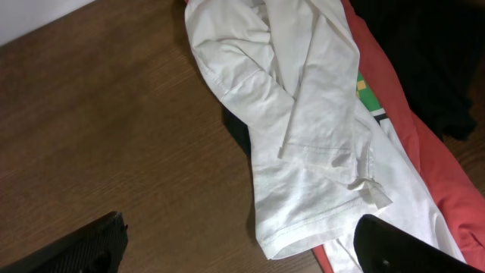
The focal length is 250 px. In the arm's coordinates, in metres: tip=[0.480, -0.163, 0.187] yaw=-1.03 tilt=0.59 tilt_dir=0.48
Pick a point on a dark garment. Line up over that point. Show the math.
Dark garment: pixel (428, 32)
Where the gripper would land: (233, 191)
Gap right in the picture ~ 0.239 m
Gap up in the picture ~ 0.196 m
Picture right, in the arm's axes = (cos(yaw), sin(yaw)) = (cos(-1.03), sin(-1.03)) = (0.515, -0.857)
Picture up, in the arm's axes = (-sin(yaw), cos(yaw)) = (0.857, 0.515)
Move = gap right * picture right + gap up * picture up = 0.239 * (0.515, -0.857) + 0.196 * (0.857, 0.515) = (0.291, -0.104) m
New position = tip + move = (0.480, -0.163) + (0.291, -0.104) = (0.771, -0.267) m
Distance to move = sqrt(0.291**2 + (-0.104)**2) = 0.309 m
Lined up already (within 0.02 m)? 0.309 >= 0.02, so no
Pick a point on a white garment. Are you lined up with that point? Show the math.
White garment: pixel (278, 69)
Where the gripper would land: (233, 191)
Gap right in the picture ~ 0.048 m
Gap up in the picture ~ 0.136 m
Picture right, in the arm's axes = (cos(yaw), sin(yaw)) = (cos(-1.03), sin(-1.03)) = (0.515, -0.857)
Picture up, in the arm's axes = (-sin(yaw), cos(yaw)) = (0.857, 0.515)
Move = gap right * picture right + gap up * picture up = 0.048 * (0.515, -0.857) + 0.136 * (0.857, 0.515) = (0.141, 0.029) m
New position = tip + move = (0.480, -0.163) + (0.141, 0.029) = (0.621, -0.134) m
Distance to move = sqrt(0.141**2 + 0.029**2) = 0.144 m
Lined up (within 0.02 m)? 0.144 >= 0.02, so no
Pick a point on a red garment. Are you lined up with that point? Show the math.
Red garment: pixel (458, 199)
Where the gripper would land: (233, 191)
Gap right in the picture ~ 0.245 m
Gap up in the picture ~ -0.005 m
Picture right, in the arm's axes = (cos(yaw), sin(yaw)) = (cos(-1.03), sin(-1.03)) = (0.515, -0.857)
Picture up, in the arm's axes = (-sin(yaw), cos(yaw)) = (0.857, 0.515)
Move = gap right * picture right + gap up * picture up = 0.245 * (0.515, -0.857) + (-0.005) * (0.857, 0.515) = (0.122, -0.213) m
New position = tip + move = (0.480, -0.163) + (0.122, -0.213) = (0.602, -0.376) m
Distance to move = sqrt(0.122**2 + (-0.213)**2) = 0.245 m
Lined up (within 0.02 m)? 0.245 >= 0.02, so no
